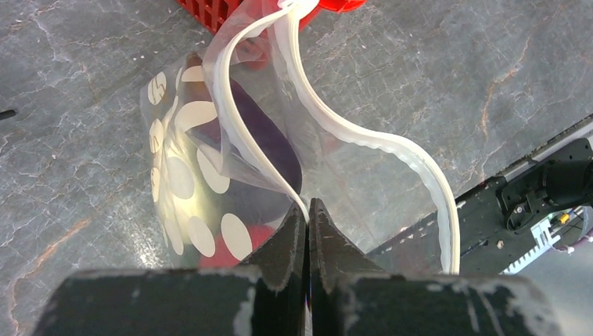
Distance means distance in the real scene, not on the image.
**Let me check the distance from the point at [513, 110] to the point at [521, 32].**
Somewhere around 0.122 meters.

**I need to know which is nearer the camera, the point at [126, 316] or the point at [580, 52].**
The point at [126, 316], it seems.

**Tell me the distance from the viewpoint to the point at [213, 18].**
Estimated at 0.304 meters.

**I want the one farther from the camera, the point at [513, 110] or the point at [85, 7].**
The point at [513, 110], I'd say.

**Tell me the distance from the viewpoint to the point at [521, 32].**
That's 0.482 meters.

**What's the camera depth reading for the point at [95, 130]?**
Roughly 0.323 meters from the viewpoint.

